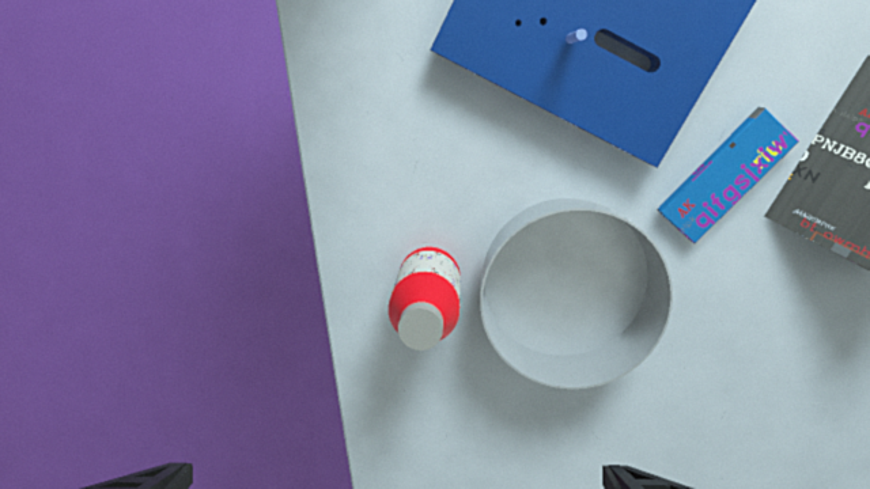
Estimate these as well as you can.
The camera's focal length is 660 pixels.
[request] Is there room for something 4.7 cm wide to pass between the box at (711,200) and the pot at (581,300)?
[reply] no
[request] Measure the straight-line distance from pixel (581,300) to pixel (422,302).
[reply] ~17.0 cm
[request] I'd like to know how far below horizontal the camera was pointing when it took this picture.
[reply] ~76°
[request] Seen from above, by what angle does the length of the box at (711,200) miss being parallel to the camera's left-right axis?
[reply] ~49°
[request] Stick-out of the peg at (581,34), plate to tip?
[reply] ~4.8 cm
